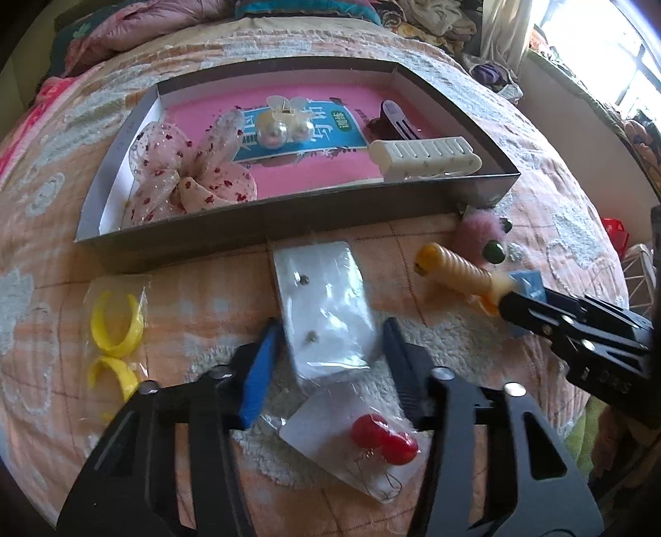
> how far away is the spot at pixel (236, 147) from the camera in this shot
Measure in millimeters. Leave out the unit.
142
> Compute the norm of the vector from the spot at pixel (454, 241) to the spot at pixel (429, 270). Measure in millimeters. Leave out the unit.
54
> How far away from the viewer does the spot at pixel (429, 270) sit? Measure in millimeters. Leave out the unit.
119
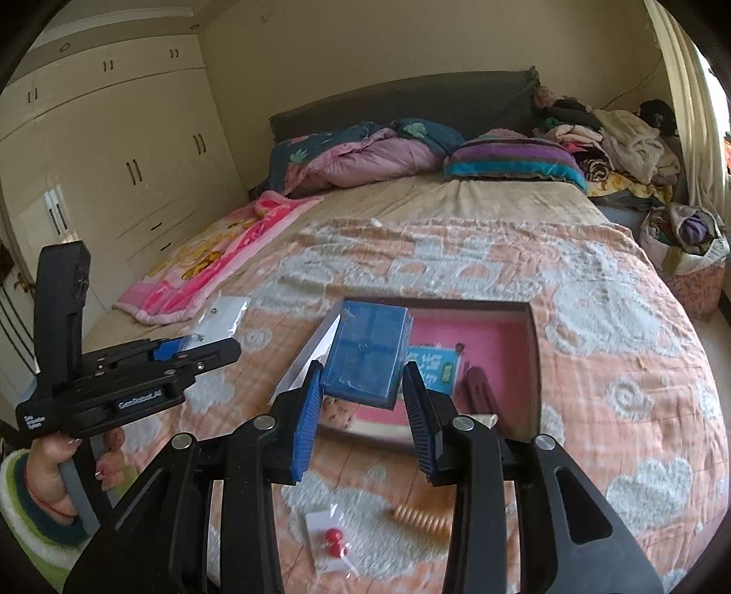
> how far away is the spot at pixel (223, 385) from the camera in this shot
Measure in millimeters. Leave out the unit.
403
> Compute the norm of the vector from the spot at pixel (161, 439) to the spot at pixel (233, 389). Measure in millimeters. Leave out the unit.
166
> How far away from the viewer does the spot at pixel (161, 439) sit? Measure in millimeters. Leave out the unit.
328
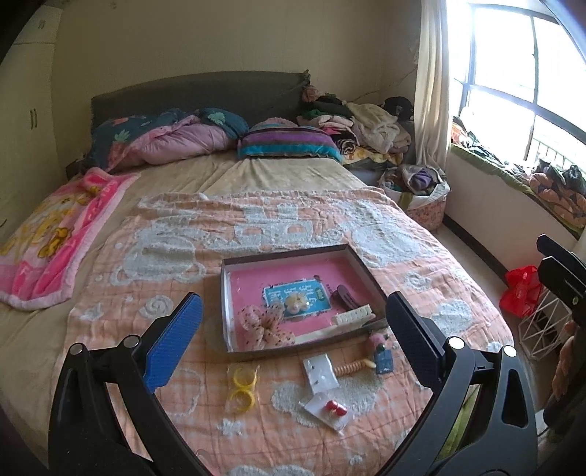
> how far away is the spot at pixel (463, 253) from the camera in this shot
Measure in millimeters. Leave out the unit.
1401
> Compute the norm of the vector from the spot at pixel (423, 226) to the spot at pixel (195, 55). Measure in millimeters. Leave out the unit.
2501
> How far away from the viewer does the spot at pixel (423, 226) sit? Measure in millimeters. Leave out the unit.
1493
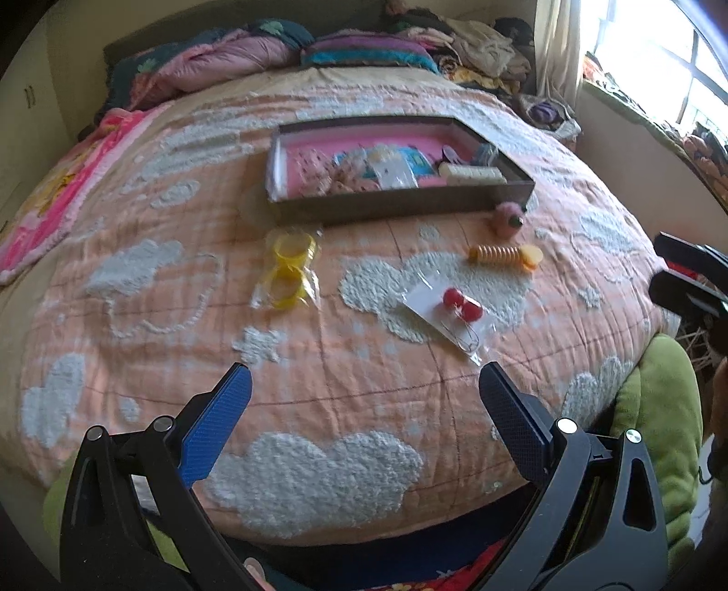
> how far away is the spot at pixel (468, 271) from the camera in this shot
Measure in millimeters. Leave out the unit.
245
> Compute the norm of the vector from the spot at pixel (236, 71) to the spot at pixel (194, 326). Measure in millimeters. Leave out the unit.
1290
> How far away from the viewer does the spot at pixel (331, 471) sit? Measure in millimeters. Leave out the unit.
153
